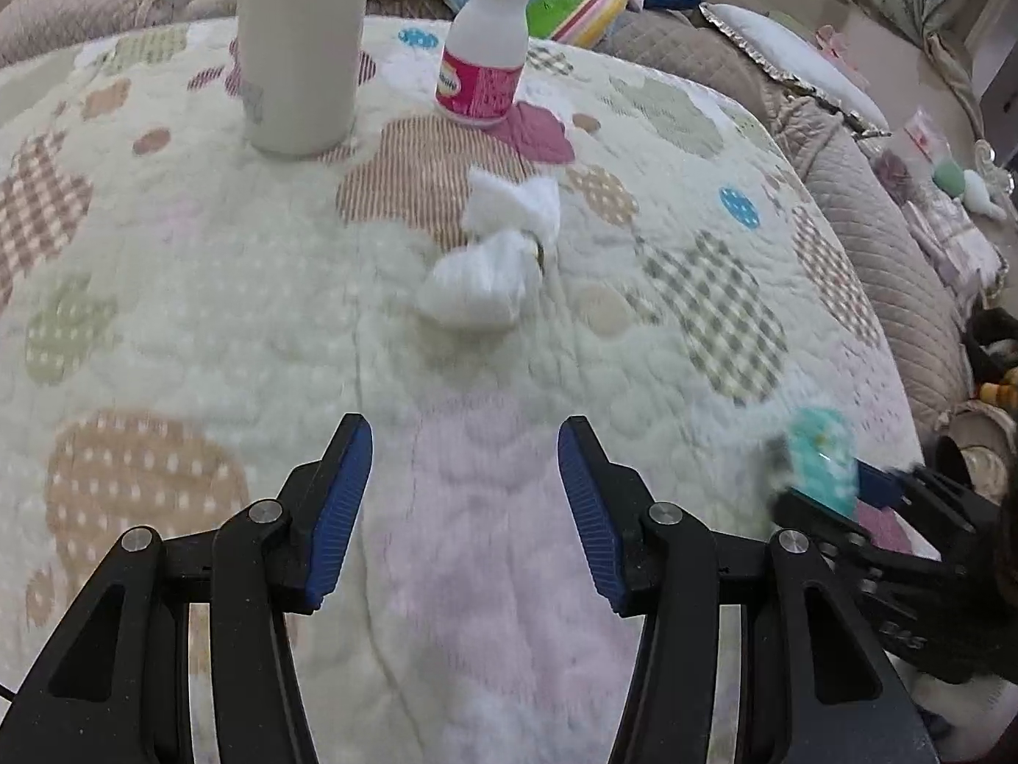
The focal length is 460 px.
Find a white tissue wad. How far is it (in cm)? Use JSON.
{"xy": [479, 285], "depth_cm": 15.7}
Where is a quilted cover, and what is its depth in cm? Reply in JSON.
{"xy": [148, 318], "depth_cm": 16.0}
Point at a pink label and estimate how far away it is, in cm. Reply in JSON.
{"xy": [471, 92], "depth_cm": 24.4}
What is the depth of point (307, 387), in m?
0.164
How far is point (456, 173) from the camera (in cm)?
23.9
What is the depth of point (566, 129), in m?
0.287
